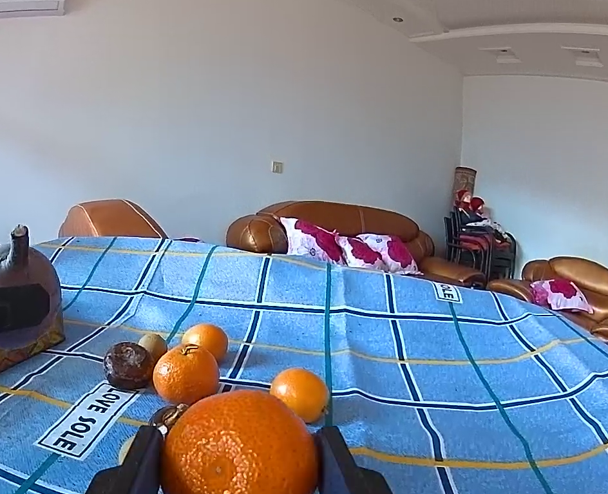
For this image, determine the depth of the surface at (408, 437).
24.0 centimeters
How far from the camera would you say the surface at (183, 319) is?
40.5 centimeters
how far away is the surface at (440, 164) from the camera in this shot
432.8 centimeters
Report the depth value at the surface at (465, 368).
35.9 centimeters
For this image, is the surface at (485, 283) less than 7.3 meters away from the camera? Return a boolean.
true
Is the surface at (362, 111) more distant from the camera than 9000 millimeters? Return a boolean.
false
